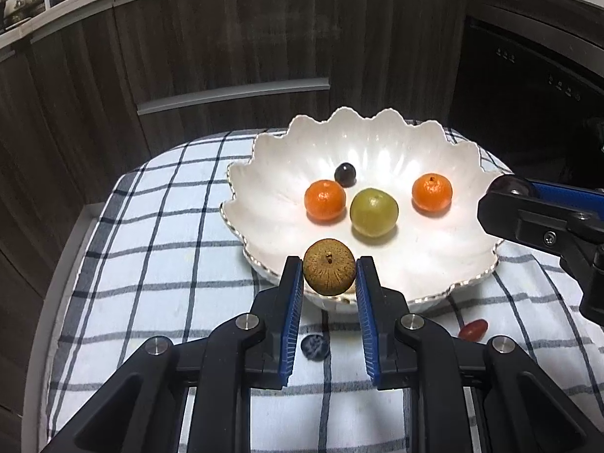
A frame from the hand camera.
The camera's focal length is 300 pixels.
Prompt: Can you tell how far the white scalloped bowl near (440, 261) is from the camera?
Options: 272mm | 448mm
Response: 272mm

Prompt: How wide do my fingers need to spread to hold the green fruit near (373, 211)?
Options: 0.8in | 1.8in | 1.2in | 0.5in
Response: 1.8in

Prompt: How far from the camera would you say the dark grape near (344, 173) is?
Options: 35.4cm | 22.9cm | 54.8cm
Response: 35.4cm

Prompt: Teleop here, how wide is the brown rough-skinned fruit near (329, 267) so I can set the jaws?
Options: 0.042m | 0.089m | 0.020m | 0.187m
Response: 0.020m

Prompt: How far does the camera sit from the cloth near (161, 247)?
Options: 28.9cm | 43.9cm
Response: 28.9cm

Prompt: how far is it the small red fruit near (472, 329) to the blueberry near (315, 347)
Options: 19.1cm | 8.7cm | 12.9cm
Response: 12.9cm

